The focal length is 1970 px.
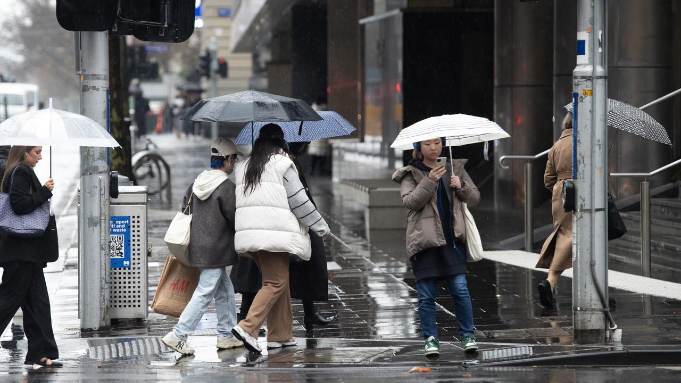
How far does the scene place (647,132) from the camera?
1677 cm

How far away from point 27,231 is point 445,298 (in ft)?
19.9

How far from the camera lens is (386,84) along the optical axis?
40.2 metres

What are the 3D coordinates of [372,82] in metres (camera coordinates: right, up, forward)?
(0.68, 2.34, 42.19)

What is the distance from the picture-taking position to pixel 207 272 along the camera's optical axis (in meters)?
14.3

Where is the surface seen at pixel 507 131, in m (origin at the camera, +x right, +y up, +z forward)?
(2.95, 1.06, 34.78)

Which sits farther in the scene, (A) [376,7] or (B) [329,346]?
(A) [376,7]

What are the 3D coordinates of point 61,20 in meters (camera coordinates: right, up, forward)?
(-2.12, 1.30, 14.95)

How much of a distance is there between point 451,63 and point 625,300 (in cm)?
2299

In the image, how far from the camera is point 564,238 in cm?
1773

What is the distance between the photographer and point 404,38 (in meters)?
38.5

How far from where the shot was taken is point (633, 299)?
17703 millimetres

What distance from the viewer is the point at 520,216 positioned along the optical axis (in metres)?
32.8

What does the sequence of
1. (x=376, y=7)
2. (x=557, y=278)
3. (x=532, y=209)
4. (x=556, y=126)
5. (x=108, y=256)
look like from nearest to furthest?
(x=108, y=256) → (x=557, y=278) → (x=532, y=209) → (x=556, y=126) → (x=376, y=7)

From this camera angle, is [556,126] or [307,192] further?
[556,126]

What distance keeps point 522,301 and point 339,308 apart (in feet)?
5.49

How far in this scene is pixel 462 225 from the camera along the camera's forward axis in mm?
13680

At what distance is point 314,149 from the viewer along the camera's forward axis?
52469 mm

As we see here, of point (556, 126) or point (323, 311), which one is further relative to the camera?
point (556, 126)

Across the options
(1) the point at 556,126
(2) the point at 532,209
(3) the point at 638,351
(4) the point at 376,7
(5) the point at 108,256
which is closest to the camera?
(3) the point at 638,351

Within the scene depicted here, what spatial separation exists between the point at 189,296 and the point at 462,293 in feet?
7.68

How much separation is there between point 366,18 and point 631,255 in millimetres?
20232

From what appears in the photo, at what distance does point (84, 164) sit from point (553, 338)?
3.91 metres
